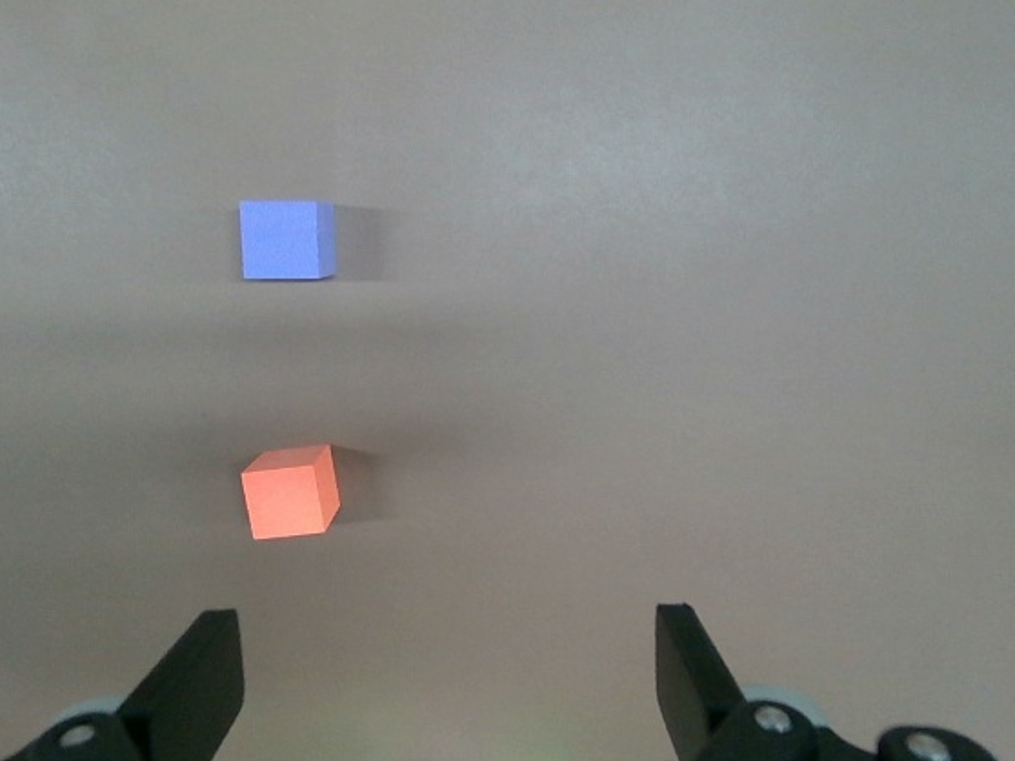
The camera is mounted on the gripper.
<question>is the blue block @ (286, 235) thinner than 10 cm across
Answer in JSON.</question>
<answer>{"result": true}</answer>
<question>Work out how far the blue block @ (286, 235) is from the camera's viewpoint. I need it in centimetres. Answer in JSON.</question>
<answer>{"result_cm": 54.8}</answer>
